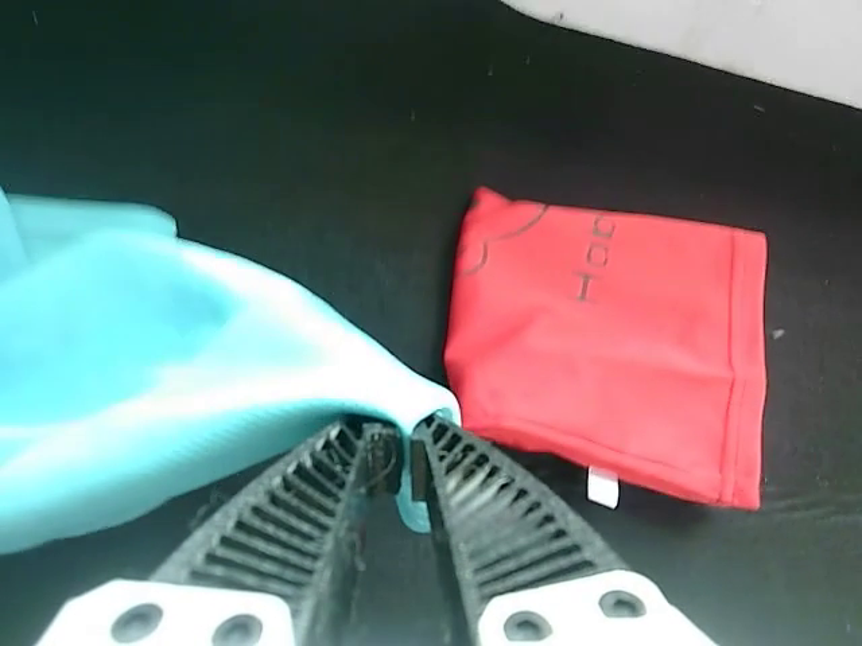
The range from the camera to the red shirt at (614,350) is 29.0 centimeters.
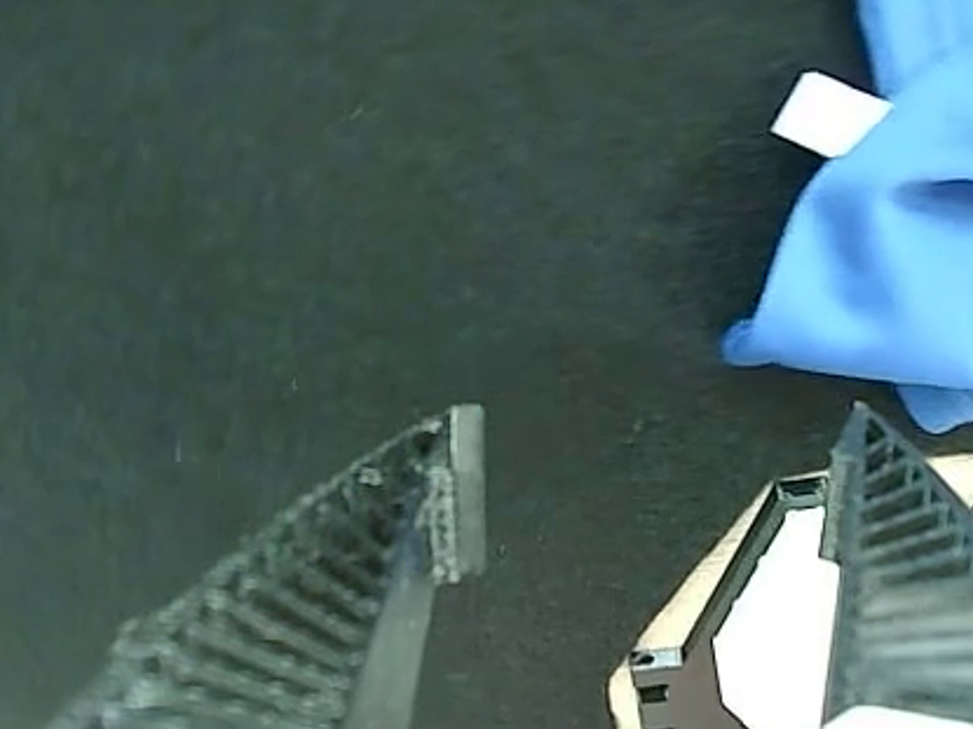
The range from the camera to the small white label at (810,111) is 23.3 centimeters.
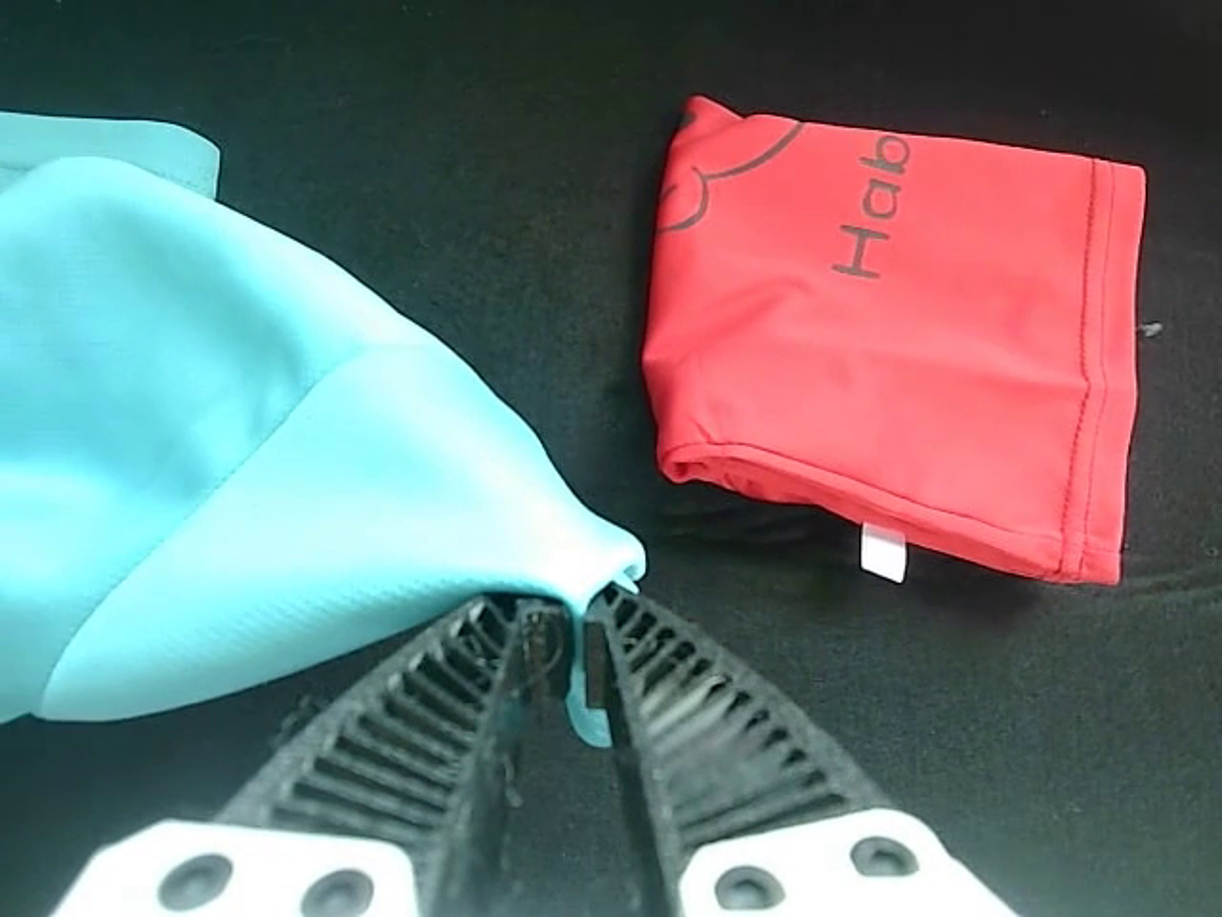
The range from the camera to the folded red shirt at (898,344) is 26.5 centimeters.
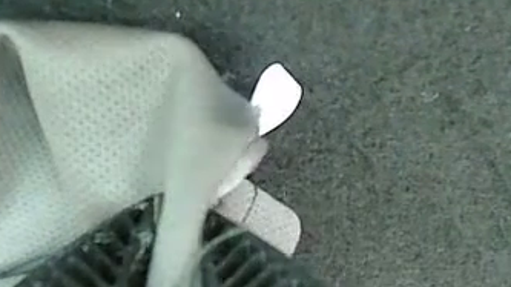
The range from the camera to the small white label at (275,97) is 15.2 centimeters.
